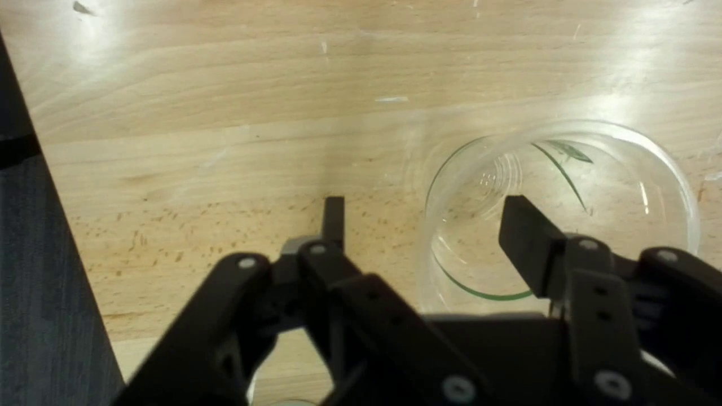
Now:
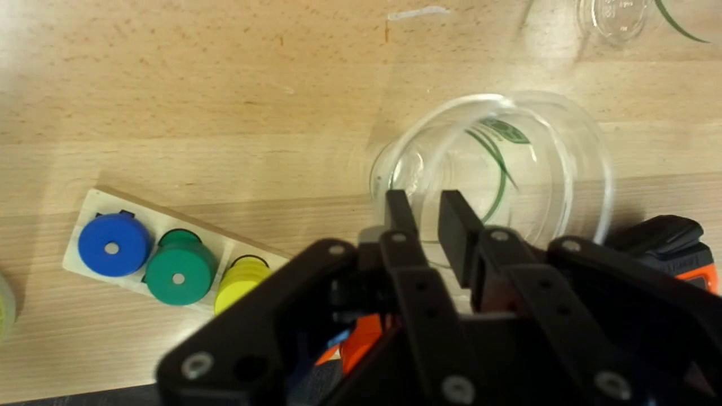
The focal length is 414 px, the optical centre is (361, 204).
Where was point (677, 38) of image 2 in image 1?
out of view
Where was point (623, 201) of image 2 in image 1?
out of view
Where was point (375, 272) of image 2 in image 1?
on the gripper
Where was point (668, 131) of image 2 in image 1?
out of view
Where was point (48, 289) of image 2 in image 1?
out of view
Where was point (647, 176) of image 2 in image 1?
out of view
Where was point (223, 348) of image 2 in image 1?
on the gripper
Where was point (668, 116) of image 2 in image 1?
out of view
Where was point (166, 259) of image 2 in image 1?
out of view
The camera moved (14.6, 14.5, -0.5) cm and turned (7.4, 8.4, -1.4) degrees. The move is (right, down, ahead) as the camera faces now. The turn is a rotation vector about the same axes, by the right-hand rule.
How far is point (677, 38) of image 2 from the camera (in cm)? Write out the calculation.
Same point in image 1: out of view, so can't triangulate
Estimated depth ≈ 33.1 cm
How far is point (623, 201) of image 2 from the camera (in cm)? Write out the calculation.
Same point in image 1: out of view, so can't triangulate
Estimated depth ≈ 35.0 cm
